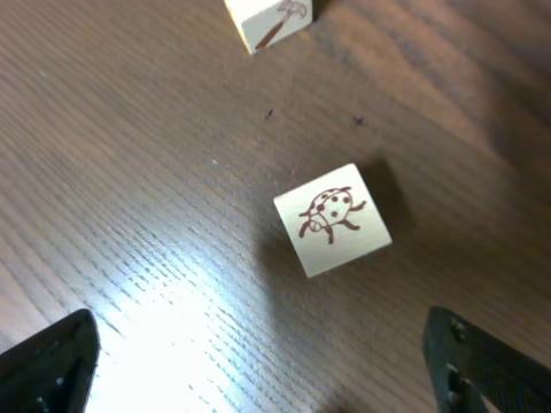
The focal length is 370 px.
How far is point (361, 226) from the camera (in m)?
0.124
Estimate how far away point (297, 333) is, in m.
0.155
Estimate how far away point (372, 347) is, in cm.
15.0
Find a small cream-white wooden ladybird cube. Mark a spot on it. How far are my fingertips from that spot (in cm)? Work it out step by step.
Where the fingertips would meet: pixel (252, 341), depth ≈ 9.5 cm
Small cream-white wooden ladybird cube: pixel (327, 210), depth ≈ 12.7 cm
Forward = object depth - fingertip depth = 12.7 - 9.5 = 3.2 cm
Right of the fingertips ≈ 2.5 cm
Down from the fingertips ≈ -3.3 cm
Distance = √(forward² + right² + down²) = √(3.2² + 2.5² + (-3.3)²) = 5.2 cm
